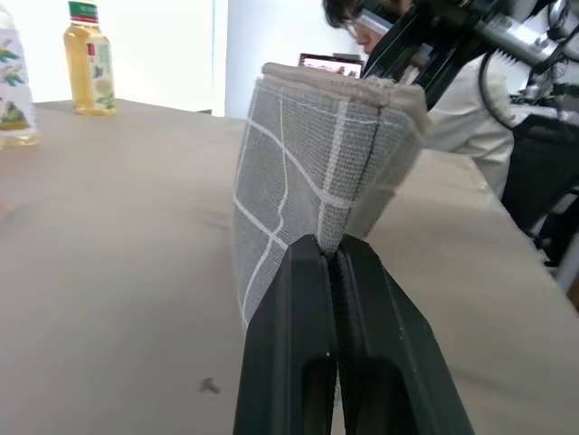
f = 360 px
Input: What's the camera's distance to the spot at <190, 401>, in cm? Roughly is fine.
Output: 13 centimetres
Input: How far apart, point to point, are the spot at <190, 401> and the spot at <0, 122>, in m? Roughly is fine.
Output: 0.43 metres
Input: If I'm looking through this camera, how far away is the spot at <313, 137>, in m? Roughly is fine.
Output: 0.10 metres
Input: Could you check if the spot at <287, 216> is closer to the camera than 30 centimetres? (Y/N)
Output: Y
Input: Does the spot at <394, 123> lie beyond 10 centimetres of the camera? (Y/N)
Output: N
